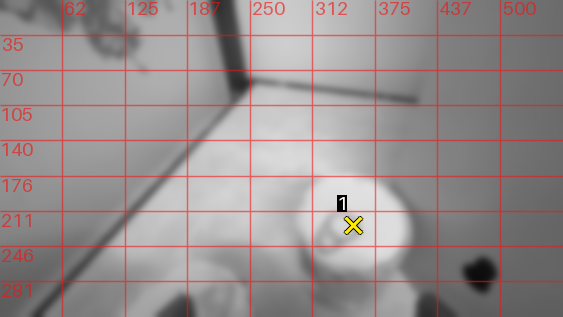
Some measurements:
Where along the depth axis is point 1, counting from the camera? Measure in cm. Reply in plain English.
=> I'd say 15.5 centimetres.
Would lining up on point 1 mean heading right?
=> Yes
